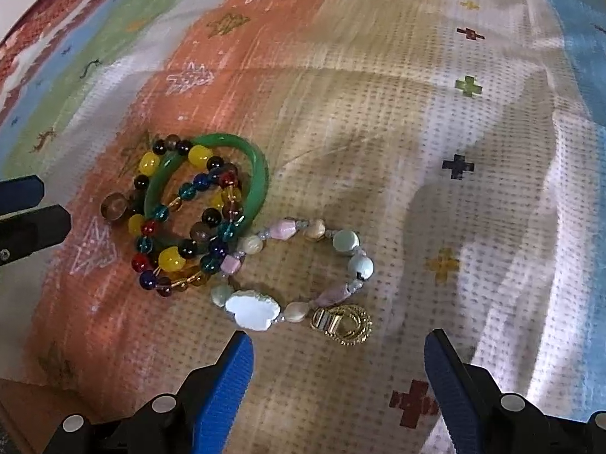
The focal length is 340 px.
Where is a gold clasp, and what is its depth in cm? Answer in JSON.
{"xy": [342, 325], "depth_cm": 13.8}
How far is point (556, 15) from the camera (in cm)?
20.5
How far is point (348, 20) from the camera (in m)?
0.204
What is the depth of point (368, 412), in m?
0.125
